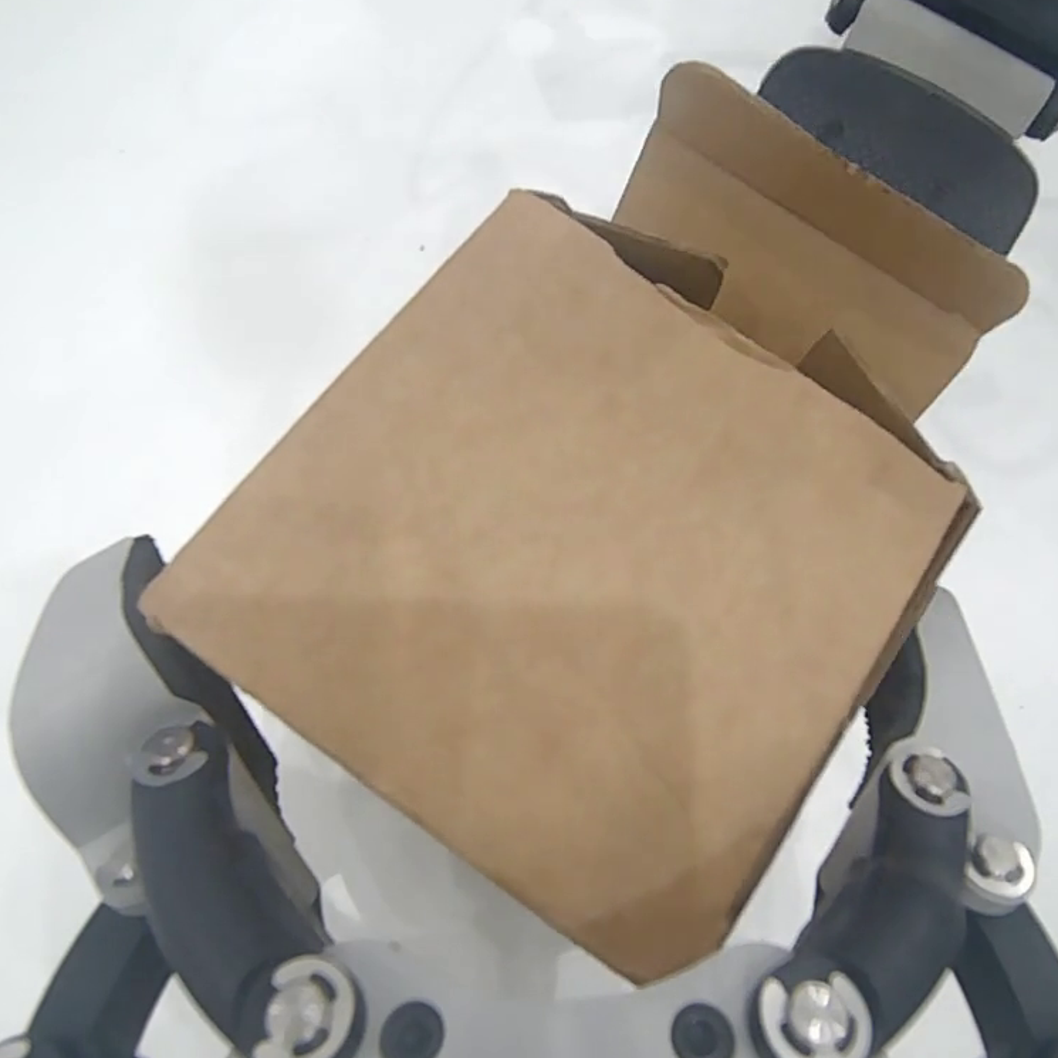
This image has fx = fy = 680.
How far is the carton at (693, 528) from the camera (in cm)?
9.7
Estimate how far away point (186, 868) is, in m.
0.069
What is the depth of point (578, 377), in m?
0.100
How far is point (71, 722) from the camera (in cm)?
8.0
